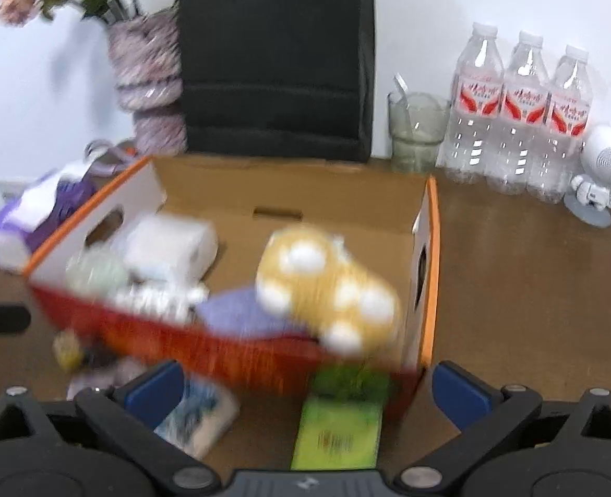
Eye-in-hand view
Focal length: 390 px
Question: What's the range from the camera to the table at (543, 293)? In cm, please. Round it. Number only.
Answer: 34

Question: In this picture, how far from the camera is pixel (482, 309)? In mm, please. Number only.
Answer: 327

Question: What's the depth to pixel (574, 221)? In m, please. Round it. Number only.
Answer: 0.44

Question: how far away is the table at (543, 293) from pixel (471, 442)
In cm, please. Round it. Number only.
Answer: 35

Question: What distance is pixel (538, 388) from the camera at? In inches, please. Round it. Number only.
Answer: 10

